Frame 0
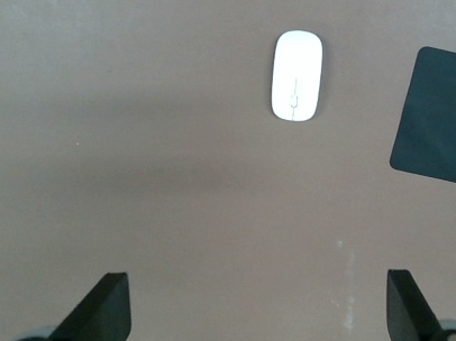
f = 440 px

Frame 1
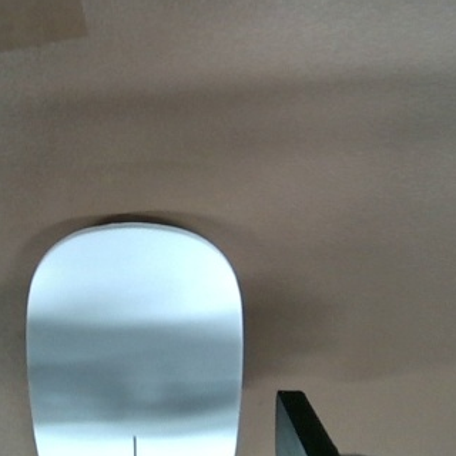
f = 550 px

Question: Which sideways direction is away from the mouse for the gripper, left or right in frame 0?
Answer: Left

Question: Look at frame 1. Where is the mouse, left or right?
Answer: Left

